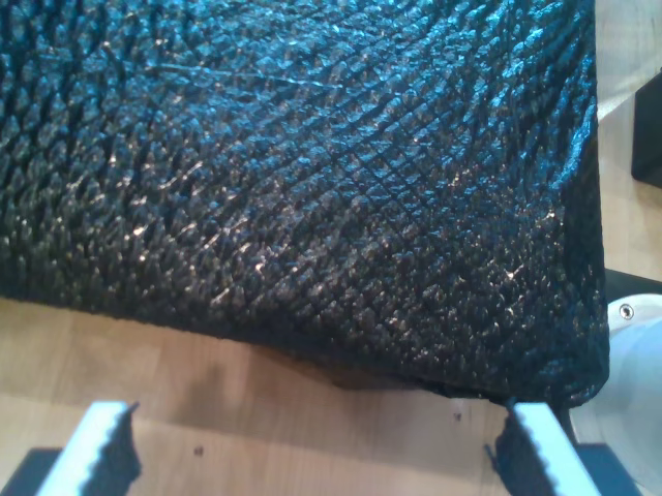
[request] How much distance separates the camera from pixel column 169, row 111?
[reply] around 242 millimeters
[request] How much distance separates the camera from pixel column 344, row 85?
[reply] around 265 millimeters
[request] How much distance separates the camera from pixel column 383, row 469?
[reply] around 314 millimeters
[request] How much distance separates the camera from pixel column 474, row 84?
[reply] around 283 millimeters
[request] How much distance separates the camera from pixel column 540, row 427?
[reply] around 116 millimeters
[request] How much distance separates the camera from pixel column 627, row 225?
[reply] around 390 millimeters
